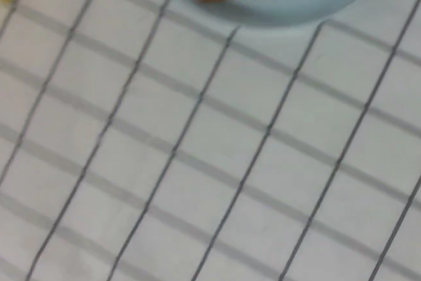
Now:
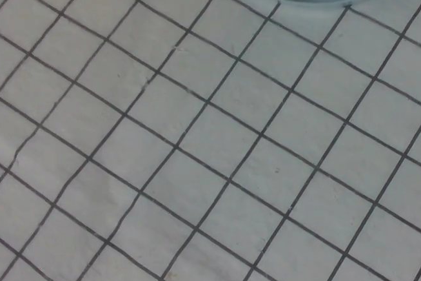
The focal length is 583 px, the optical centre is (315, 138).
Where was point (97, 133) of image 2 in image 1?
[57, 199]
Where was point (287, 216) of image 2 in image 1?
[282, 278]
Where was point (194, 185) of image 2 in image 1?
[174, 250]
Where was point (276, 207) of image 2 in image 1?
[269, 269]
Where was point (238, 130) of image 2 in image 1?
[213, 185]
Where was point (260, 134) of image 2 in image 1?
[239, 187]
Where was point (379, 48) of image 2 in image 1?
[367, 70]
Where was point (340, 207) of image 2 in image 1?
[341, 265]
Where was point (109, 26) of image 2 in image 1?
[45, 65]
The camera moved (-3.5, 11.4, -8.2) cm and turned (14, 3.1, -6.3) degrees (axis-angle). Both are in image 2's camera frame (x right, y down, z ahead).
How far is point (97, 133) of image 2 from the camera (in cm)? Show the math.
Same point in image 1: (57, 199)
Lens distortion: small
With the camera's turn undone = (57, 199) rotated by (-14, -3.1, 6.3) degrees = (-10, 320)
Shift in y = 320 - 133 = 187 px
Pixels from centre = 320 - 138 = 182 px
Depth = (focal length × move down - pixels from centre × move ahead) / shift = (583 × 11.4 - 182 × (-8.2)) / 187 = (6646.2 - (-1492.4)) / 187 = 8138.6 / 187 = 43.5 cm
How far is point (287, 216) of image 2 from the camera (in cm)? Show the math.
Same point in image 1: (282, 278)
Lens distortion: small
With the camera's turn undone = (282, 278) rotated by (-14, -3.1, 6.3) degrees = (220, 436)
Shift in y = 436 - 216 = 220 px
Pixels from centre = 436 - 138 = 298 px
Depth = (focal length × move down - pixels from centre × move ahead) / shift = (583 × 11.4 - 298 × (-8.2)) / 220 = (6646.2 - (-2443.6)) / 220 = 9089.8 / 220 = 41.3 cm
